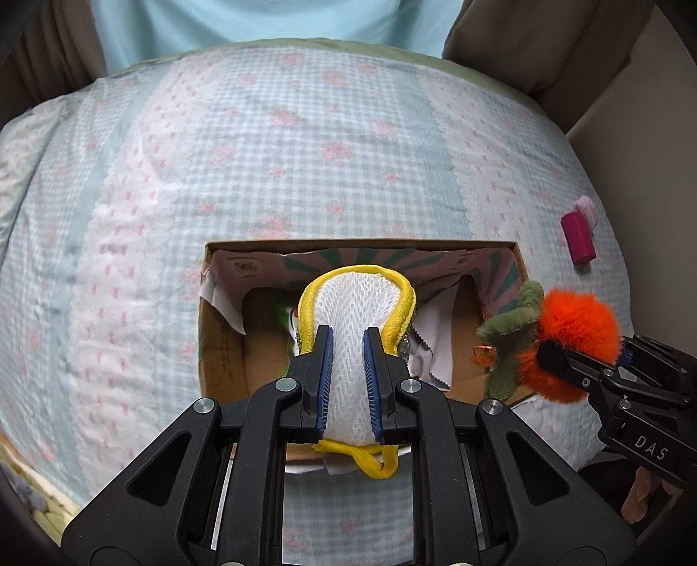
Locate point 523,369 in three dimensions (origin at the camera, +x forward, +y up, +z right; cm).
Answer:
(12.8, -6.2, 10.5)

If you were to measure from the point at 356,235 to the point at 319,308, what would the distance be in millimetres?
215

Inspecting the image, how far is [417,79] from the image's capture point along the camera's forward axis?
1.578ft

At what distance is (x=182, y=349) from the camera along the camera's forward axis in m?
0.253

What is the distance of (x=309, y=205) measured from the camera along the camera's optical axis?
339 millimetres

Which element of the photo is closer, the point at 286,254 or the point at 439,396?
the point at 439,396

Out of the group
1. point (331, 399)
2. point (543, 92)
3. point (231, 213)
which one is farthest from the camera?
point (543, 92)

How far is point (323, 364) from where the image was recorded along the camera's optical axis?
9.0cm

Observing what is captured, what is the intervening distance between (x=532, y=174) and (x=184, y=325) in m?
0.661

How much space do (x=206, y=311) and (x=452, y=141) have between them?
47.2cm

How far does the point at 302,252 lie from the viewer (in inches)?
8.87

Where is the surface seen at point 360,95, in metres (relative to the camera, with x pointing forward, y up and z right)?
(0.432, 0.323, 0.022)

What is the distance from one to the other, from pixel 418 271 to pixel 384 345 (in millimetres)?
179

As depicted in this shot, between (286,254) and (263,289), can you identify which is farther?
(263,289)

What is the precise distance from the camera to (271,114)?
38.5cm

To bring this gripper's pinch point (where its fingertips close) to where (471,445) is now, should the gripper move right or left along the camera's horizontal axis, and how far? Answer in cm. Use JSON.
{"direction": "right", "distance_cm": 3.7}

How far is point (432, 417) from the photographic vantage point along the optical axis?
6.2 centimetres

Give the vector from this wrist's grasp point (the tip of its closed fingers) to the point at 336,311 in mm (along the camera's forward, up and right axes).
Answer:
(4, 12, -6)

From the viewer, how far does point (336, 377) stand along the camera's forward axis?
122 mm

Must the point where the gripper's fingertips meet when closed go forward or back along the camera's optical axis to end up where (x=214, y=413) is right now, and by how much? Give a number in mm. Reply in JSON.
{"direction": "back", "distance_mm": 68}

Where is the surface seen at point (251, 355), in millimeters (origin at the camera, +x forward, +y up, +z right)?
(260, -93, -103)

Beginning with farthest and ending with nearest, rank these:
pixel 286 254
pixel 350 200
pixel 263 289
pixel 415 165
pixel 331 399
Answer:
pixel 415 165 > pixel 350 200 > pixel 263 289 > pixel 286 254 > pixel 331 399

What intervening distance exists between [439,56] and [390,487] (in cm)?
113.6

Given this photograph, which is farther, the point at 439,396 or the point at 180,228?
the point at 180,228

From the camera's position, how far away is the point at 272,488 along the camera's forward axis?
42mm

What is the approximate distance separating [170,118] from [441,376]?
59.6cm

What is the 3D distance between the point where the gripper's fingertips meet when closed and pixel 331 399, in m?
0.033
